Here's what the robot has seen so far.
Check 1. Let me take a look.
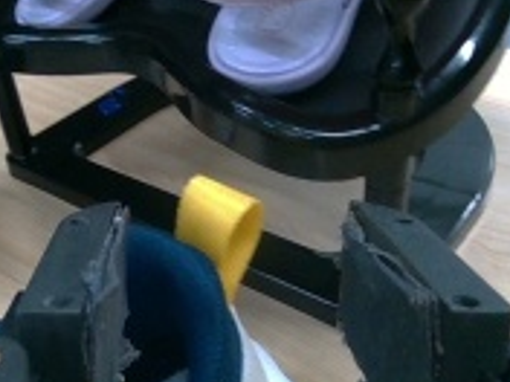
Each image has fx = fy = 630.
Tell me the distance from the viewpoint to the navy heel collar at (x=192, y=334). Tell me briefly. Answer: 0.170 metres.
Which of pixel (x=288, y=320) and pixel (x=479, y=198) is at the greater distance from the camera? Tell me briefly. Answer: Pixel (x=479, y=198), it's more distant.
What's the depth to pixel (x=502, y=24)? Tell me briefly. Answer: Pixel (x=502, y=24) sits about 0.234 metres away.
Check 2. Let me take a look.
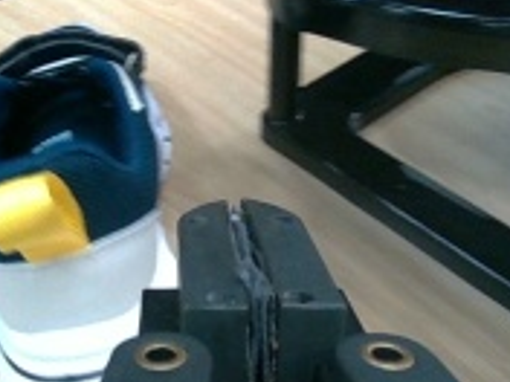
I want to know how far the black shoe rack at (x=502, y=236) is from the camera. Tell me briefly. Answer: Roughly 0.277 metres.
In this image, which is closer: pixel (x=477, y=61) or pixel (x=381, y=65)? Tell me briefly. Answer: The closer one is pixel (x=477, y=61).
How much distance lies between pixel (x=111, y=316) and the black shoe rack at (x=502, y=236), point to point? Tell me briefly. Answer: About 0.168 metres, straight-line.
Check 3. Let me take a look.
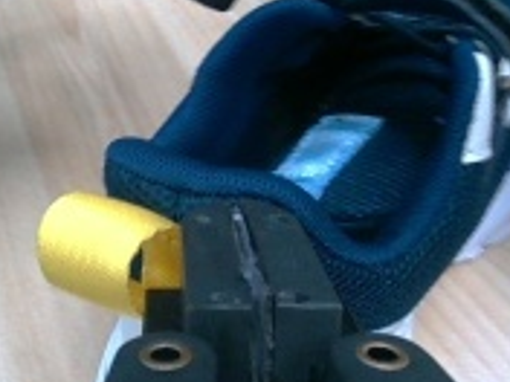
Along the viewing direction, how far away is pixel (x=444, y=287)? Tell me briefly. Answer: Depth: 0.209 metres.
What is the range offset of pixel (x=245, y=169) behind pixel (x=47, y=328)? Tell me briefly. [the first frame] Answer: Looks like 0.320 metres.
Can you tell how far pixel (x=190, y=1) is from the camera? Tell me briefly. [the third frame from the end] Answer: 0.299 metres or so.
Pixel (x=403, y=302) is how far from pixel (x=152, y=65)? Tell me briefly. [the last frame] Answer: Roughly 0.186 metres in a straight line.
